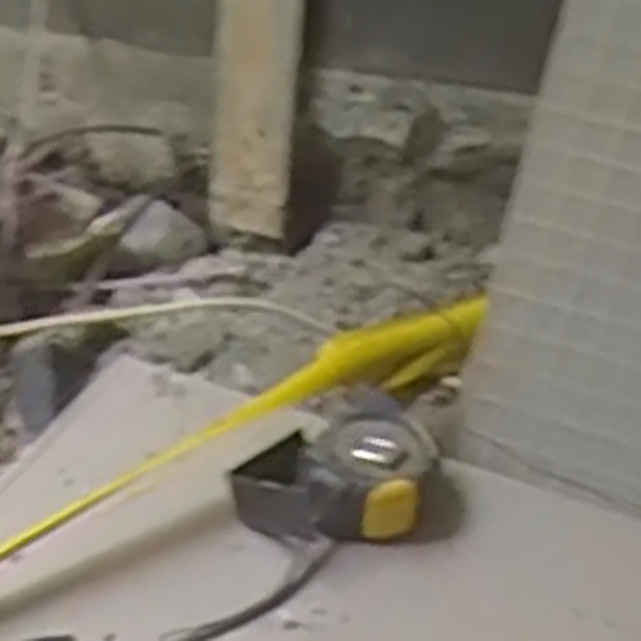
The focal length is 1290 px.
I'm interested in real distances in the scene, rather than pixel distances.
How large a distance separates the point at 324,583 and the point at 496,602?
0.095 meters

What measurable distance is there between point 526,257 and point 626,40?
149 mm

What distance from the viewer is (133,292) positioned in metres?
1.039

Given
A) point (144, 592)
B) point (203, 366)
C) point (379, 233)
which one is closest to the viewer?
point (144, 592)

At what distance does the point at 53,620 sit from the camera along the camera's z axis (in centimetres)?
67.6

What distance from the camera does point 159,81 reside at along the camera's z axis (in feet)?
3.599

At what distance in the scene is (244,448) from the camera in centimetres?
77.0

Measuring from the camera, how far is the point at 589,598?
71.5 cm

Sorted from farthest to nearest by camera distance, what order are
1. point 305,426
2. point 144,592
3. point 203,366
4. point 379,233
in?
point 379,233 > point 203,366 > point 305,426 > point 144,592

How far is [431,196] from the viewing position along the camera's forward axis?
106.3cm

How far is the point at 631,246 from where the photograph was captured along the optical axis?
81.1 cm

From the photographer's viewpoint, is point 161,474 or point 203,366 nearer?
point 161,474

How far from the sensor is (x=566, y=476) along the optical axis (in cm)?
81.7

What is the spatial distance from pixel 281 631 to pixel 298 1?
51.0cm

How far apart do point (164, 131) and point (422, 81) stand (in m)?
0.246

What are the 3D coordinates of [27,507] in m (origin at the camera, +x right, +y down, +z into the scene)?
(-0.172, 0.110, 0.750)

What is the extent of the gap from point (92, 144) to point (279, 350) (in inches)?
12.54

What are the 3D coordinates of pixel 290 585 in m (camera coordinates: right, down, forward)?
(-0.017, 0.146, 0.703)

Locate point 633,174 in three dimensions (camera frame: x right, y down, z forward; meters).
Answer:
(0.197, -0.091, 0.813)

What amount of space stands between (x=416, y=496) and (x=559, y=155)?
24.5cm

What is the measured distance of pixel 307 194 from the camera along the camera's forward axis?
1.082m

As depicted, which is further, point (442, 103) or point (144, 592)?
point (442, 103)

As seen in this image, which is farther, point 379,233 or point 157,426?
point 379,233
